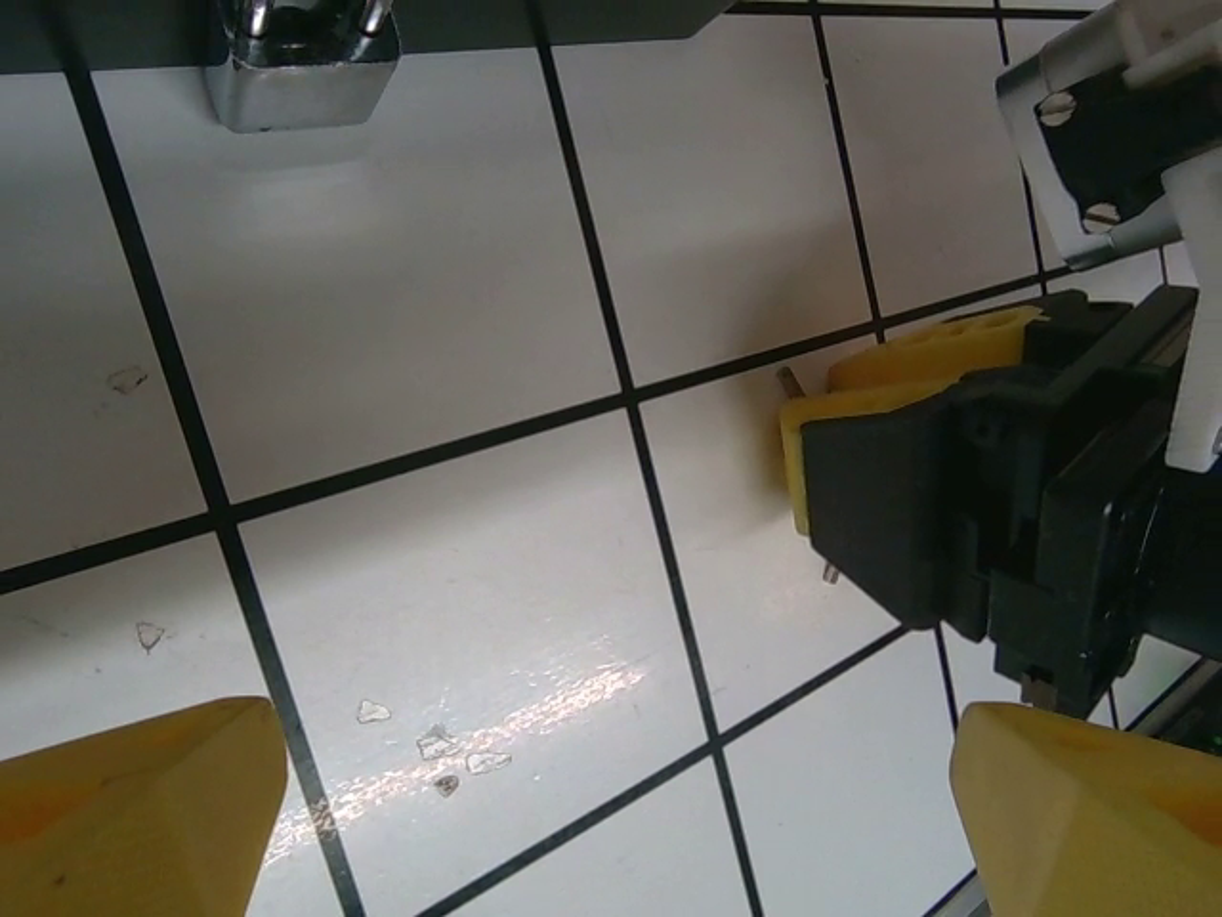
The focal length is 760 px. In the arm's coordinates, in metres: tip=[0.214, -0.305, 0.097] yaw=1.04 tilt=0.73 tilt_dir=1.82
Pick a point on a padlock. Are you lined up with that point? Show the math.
Padlock: at (306, 77)
Where the gripper would land if it went straight down: (404, 627)
Gap right in the picture ≈ -0.026 m
Gap up in the picture ≈ 0.104 m
Picture right, in the arm's axes = (cos(yaw), sin(yaw)) = (cos(1.04), sin(1.04)) = (0.506, 0.862)
Picture up, in the arm's axes = (-sin(yaw), cos(yaw)) = (-0.862, 0.506)
Move = gap right · picture right + gap up · picture up = -0.026 · (0.506, 0.862) + 0.104 · (-0.862, 0.506) = (-0.103, 0.030) m
New position = tip + move = (0.214, -0.305) + (-0.103, 0.030) = (0.111, -0.275) m
Distance to move = √((-0.103)² + 0.030²) = 0.107 m
Lined up (within 0.02 m)? 0.107 ≥ 0.02, so no
